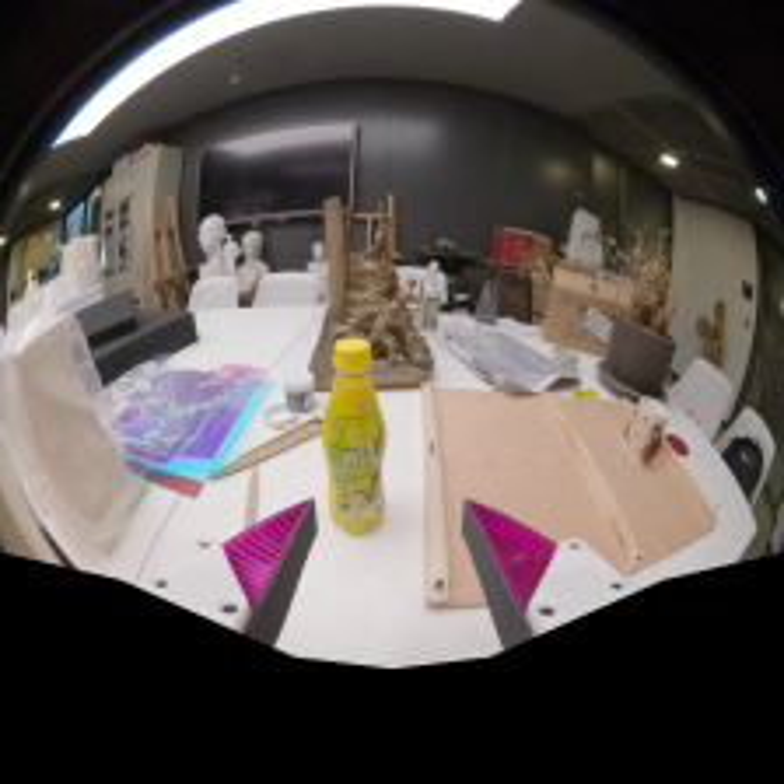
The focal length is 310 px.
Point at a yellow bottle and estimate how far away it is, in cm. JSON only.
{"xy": [351, 442], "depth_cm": 26.4}
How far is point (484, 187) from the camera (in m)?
2.115
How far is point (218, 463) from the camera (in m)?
0.383
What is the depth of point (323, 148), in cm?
186.2
